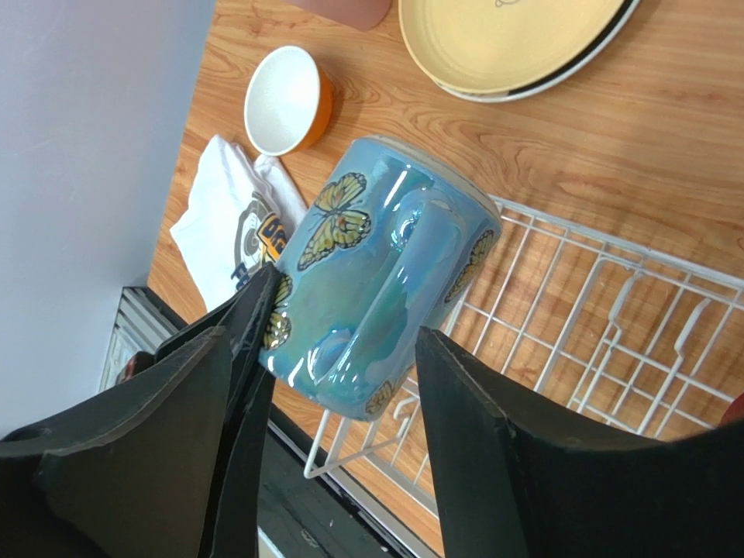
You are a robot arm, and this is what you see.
Along the image's vertical axis, the light-blue mug is displaced from the dish rack @ (x=641, y=335) in this direction: up.
The horizontal direction the dish rack @ (x=641, y=335) must move in the image to reach the light-blue mug is left.
the depth move for the light-blue mug to reach the dish rack @ (x=641, y=335), relative to the camera, is farther
